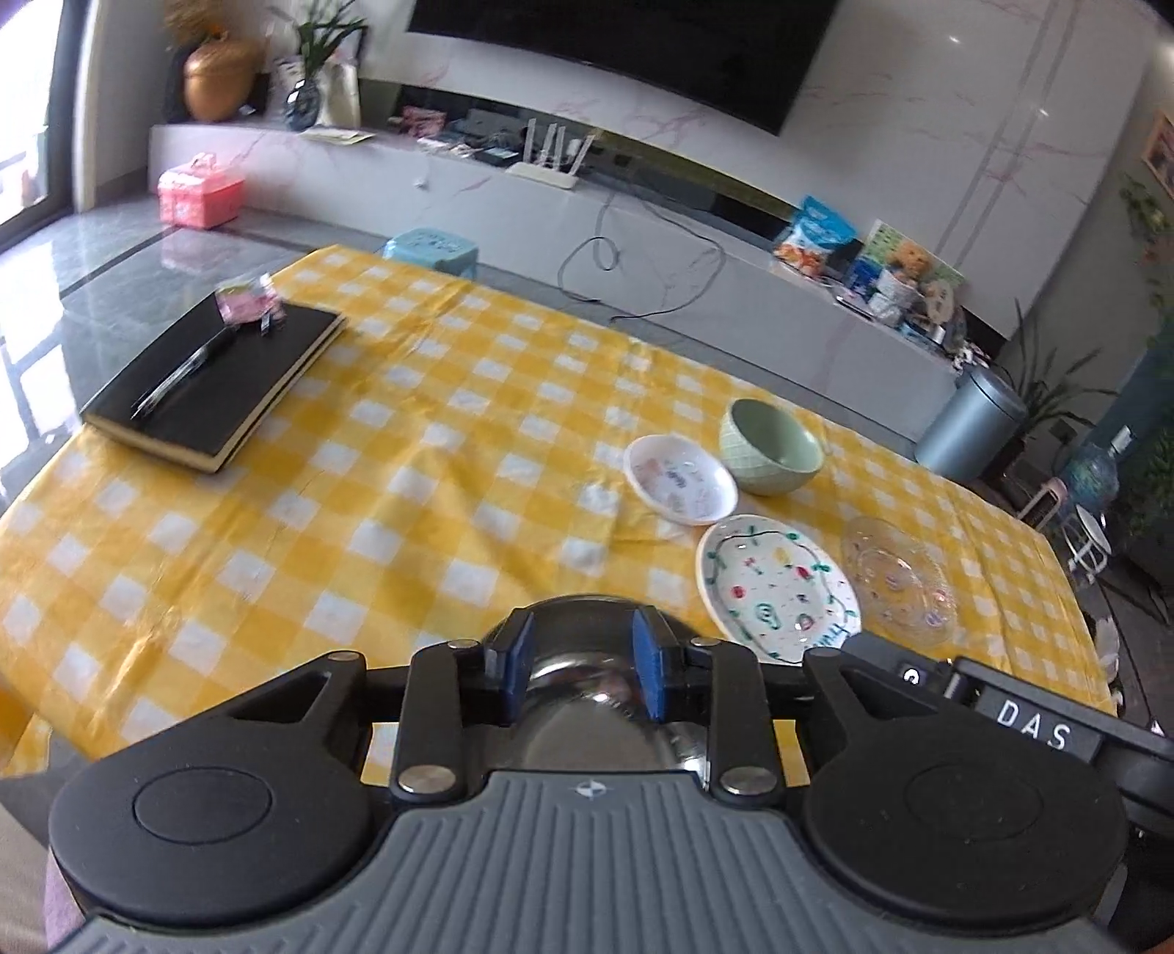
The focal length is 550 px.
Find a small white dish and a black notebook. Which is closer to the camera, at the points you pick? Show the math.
Small white dish: pixel (670, 472), depth ≈ 44.6 cm
Black notebook: pixel (205, 419), depth ≈ 30.2 cm
Compare the depths: 30.2 < 44.6
Closer: black notebook
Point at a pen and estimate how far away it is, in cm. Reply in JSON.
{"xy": [226, 336], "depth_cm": 35.7}
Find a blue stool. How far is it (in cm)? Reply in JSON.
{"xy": [446, 253], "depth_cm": 120.8}
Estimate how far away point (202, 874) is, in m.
0.035
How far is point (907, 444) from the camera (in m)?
1.651
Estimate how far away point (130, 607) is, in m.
0.221
